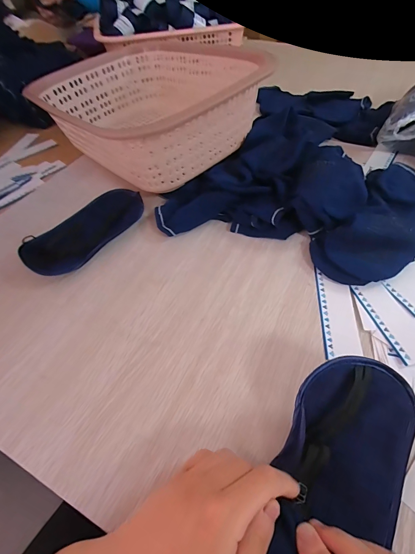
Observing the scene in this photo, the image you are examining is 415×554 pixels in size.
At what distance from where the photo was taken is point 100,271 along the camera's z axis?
0.384 metres

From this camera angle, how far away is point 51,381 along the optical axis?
0.293 meters

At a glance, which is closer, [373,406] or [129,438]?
[373,406]

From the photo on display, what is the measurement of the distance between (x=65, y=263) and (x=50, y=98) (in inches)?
14.36

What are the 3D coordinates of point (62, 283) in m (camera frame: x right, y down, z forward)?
(-0.188, 0.009, 0.379)

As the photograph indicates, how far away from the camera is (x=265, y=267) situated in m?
0.357

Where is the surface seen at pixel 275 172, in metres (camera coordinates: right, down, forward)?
(0.091, -0.140, 0.393)

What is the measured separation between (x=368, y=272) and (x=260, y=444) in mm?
209

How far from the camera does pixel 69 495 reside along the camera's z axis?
0.231 m

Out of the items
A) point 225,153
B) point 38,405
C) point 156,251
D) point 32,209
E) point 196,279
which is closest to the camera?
point 38,405

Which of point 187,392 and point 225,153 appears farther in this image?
point 225,153

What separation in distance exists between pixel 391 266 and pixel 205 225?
231 millimetres

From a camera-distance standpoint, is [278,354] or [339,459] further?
[278,354]

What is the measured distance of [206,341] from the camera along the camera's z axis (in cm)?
30.4

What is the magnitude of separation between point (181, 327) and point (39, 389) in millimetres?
153

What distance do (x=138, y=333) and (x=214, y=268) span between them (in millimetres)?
118

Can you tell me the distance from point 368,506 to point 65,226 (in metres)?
0.459

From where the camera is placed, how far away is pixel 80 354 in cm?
31.1

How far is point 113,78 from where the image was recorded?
609 mm

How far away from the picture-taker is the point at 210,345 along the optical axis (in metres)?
0.300

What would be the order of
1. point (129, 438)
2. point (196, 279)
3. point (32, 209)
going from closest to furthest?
point (129, 438) → point (196, 279) → point (32, 209)

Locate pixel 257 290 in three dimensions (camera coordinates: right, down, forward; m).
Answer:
(0.057, 0.016, 0.338)

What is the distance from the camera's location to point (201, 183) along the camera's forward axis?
0.413m
